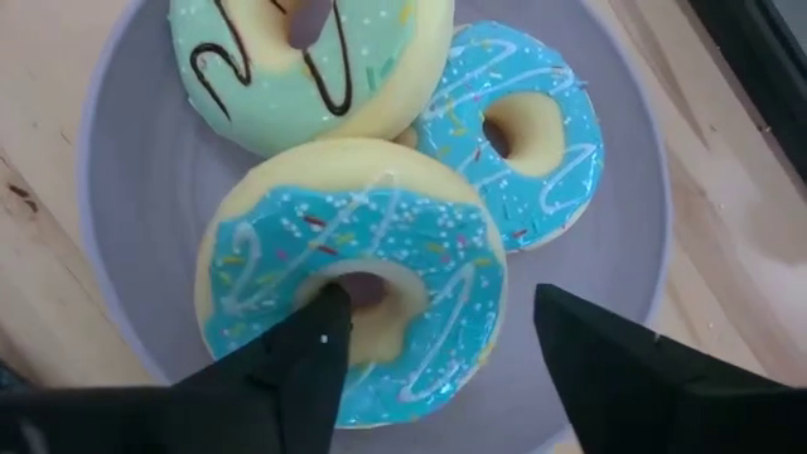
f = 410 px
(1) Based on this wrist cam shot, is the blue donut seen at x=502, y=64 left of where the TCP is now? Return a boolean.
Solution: false
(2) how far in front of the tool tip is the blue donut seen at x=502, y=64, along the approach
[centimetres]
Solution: around 5.1 centimetres
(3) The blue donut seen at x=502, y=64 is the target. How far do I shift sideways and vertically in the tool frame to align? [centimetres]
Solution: right by 2.2 centimetres and up by 6.0 centimetres
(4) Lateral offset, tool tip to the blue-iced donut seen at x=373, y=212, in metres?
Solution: left by 0.017 metres
